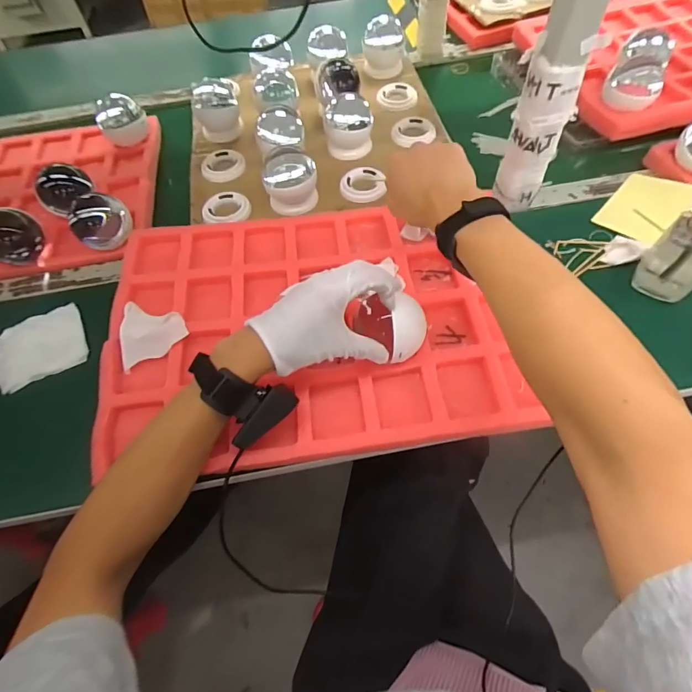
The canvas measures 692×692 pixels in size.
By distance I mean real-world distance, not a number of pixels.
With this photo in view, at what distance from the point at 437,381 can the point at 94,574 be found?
0.353 metres

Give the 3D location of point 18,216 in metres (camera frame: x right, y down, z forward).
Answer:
(-0.426, -0.168, 0.535)

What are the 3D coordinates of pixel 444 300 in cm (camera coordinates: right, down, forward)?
(12.2, -5.6, 50.6)

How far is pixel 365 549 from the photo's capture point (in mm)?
507

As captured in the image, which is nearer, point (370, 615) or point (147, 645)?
point (370, 615)

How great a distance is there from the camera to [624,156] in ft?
2.124

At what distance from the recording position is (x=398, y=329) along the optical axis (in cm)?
40.8

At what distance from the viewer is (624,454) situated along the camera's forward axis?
0.215 m

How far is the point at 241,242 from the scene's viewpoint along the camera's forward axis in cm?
54.3

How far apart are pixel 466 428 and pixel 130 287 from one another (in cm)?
41.6

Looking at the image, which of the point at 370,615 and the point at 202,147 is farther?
the point at 202,147

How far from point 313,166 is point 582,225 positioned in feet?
1.288

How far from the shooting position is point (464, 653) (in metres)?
0.446

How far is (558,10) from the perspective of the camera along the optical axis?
1.303 feet

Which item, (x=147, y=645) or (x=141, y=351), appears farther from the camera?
(x=147, y=645)

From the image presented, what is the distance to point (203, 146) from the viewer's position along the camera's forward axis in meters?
0.706

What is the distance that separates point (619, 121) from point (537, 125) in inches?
9.80

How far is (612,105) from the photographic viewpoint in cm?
63.9

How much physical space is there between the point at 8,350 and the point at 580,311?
1.862ft

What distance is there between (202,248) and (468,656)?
1.866 feet

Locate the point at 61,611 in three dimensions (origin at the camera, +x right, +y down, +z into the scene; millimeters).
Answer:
(-224, 208, 322)

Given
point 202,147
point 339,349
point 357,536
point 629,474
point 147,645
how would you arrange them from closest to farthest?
point 629,474 < point 339,349 < point 357,536 < point 202,147 < point 147,645

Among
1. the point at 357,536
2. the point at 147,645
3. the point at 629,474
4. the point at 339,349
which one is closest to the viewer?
the point at 629,474
